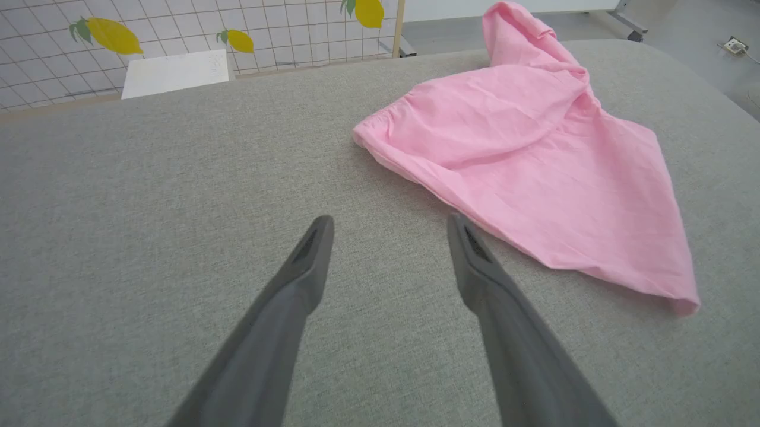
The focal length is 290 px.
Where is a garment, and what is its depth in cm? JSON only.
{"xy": [500, 134], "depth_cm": 23.3}
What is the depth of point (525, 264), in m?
0.208
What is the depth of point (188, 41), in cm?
66.5
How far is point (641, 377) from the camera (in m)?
0.179
